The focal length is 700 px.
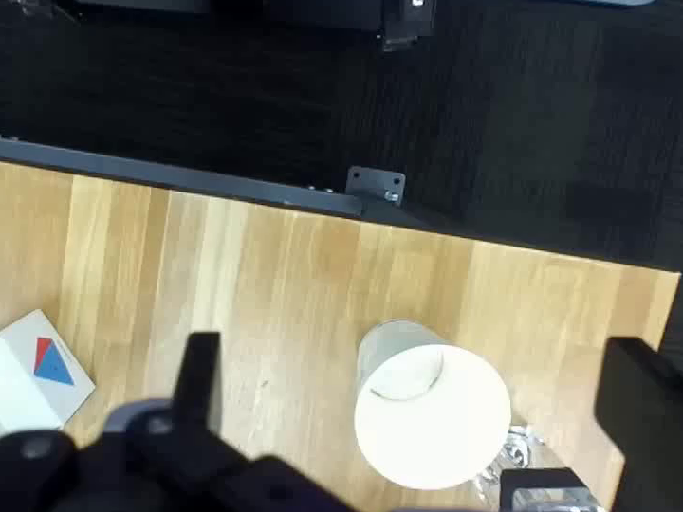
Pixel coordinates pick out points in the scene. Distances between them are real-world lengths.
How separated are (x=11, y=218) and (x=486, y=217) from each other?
88.6 centimetres

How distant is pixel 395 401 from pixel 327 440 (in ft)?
0.196

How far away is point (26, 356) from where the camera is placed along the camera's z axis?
415 millimetres

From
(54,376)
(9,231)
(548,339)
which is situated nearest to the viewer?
(54,376)

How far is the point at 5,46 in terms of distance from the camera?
112.6cm

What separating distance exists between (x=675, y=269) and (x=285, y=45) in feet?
2.520

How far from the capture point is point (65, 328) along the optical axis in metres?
0.479

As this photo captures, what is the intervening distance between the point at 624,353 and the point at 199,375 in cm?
9.0

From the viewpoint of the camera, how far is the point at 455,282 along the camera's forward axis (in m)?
0.491

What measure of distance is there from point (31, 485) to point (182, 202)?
0.389 m

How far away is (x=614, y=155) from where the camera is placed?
1.206m

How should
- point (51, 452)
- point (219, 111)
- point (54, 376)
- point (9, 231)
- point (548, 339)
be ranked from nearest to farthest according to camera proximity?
1. point (51, 452)
2. point (54, 376)
3. point (9, 231)
4. point (548, 339)
5. point (219, 111)

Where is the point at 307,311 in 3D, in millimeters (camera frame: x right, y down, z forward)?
(-24, 39, 489)

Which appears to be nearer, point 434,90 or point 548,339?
point 548,339

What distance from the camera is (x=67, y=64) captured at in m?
1.135

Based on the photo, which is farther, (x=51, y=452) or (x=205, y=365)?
(x=205, y=365)

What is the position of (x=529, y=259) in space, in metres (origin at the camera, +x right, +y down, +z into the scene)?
(0.129, 0.003, 0.491)

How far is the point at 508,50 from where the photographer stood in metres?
1.166

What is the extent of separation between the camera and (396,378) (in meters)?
0.494

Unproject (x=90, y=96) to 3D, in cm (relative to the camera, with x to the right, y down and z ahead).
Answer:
(-42.2, -26.9, 114.7)

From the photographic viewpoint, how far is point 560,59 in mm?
1173

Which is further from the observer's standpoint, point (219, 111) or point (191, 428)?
point (219, 111)
